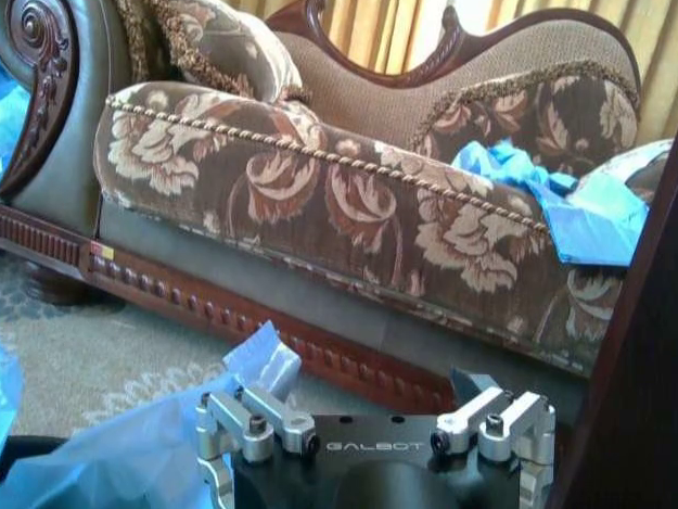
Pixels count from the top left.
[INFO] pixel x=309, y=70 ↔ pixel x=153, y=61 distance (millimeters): 798
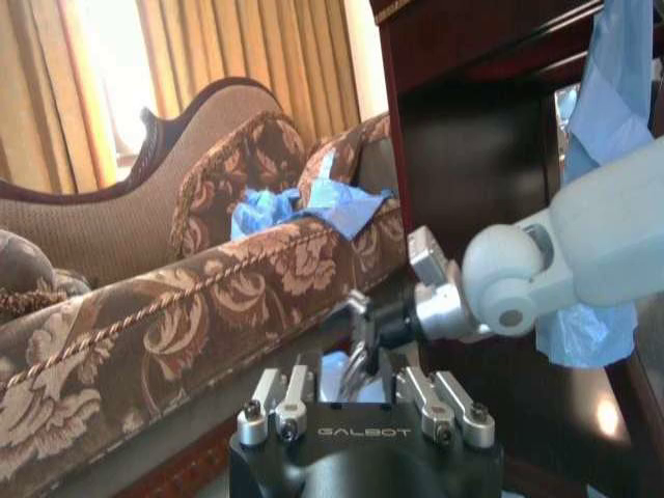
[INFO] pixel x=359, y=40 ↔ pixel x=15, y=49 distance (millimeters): 2110
